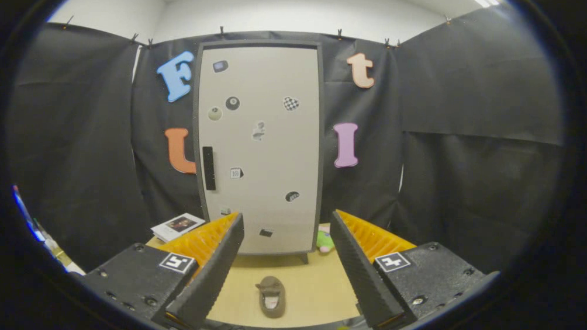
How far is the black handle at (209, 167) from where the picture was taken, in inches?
21.6
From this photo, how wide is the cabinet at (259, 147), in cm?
38.7
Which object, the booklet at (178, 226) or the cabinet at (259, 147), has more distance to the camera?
booklet
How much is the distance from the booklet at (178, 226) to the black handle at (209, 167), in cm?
52.2
